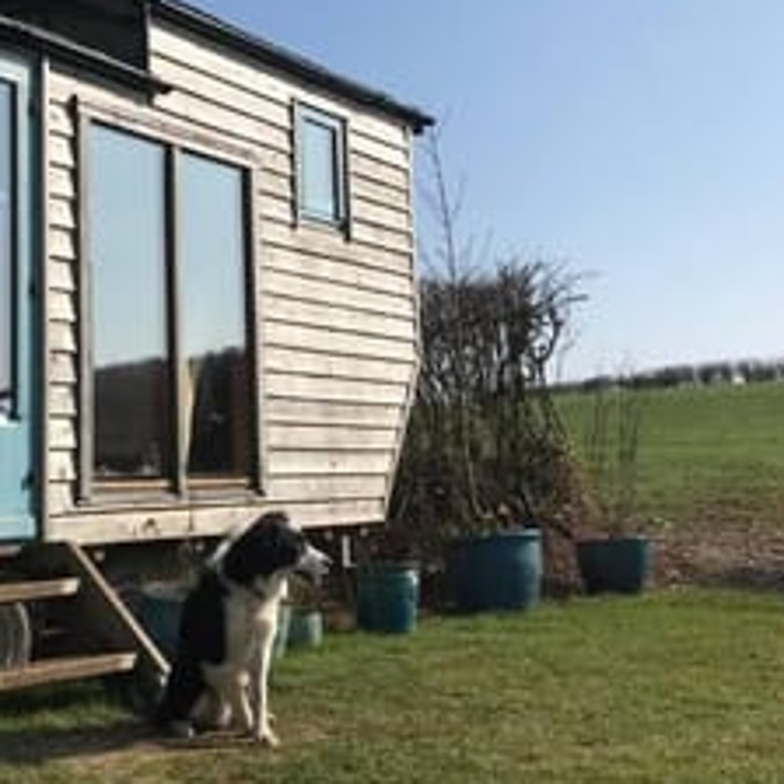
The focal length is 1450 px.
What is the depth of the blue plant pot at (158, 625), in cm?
700.4
